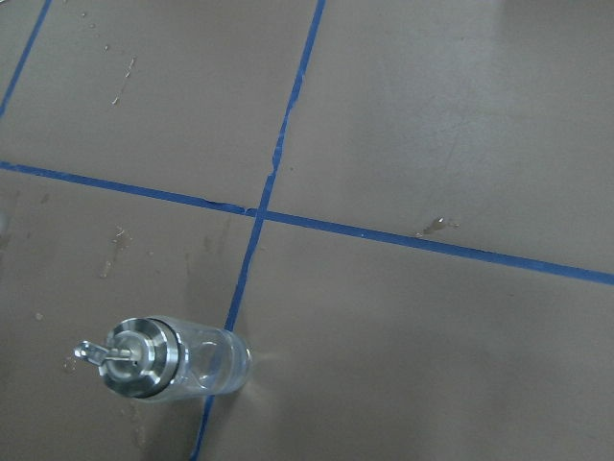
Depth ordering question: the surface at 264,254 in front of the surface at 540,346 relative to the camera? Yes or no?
No
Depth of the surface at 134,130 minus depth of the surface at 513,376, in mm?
Around 146 millimetres
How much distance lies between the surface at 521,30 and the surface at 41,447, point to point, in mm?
Around 678 millimetres
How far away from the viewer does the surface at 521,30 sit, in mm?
Around 488 millimetres
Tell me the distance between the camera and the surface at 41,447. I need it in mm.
Around 456 millimetres
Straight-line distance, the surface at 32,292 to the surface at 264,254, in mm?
Around 276 millimetres
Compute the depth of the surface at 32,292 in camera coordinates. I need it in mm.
Around 508 millimetres
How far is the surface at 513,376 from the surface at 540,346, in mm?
Around 37 millimetres
